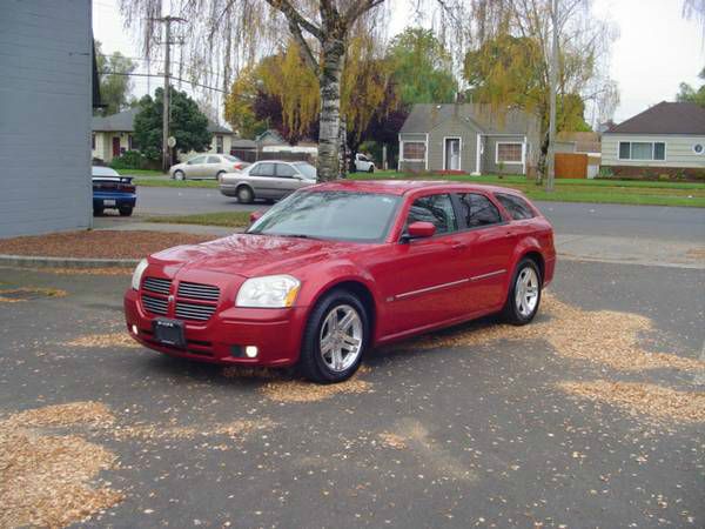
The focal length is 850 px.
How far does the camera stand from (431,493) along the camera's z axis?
14.7 ft

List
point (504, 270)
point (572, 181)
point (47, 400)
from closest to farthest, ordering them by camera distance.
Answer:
point (47, 400), point (504, 270), point (572, 181)

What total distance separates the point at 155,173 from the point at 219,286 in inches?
1993

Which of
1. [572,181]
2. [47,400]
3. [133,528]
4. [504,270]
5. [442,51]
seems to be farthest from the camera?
[572,181]

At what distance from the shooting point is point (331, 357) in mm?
6516

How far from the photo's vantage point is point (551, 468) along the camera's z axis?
4.89m

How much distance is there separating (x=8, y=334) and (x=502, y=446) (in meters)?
5.09

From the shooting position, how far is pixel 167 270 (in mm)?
6547

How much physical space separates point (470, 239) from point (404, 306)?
4.23ft

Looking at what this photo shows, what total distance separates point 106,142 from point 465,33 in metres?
59.7

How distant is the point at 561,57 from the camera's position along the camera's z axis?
3959 centimetres

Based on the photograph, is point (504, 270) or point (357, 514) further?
point (504, 270)

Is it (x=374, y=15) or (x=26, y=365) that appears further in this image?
(x=374, y=15)

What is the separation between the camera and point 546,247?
9406 millimetres

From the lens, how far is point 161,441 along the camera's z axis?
5184 millimetres

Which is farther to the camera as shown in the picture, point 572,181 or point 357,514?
point 572,181

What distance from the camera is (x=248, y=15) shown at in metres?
15.2

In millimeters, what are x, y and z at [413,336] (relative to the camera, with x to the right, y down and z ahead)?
(567, 677, 7977)

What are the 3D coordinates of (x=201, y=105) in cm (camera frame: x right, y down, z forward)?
(-296, -312, 1670)

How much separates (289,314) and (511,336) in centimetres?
309

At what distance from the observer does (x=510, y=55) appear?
26922 mm

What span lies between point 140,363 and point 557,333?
4156 mm

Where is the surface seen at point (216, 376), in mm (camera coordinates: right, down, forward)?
(-1060, 876, 6648)
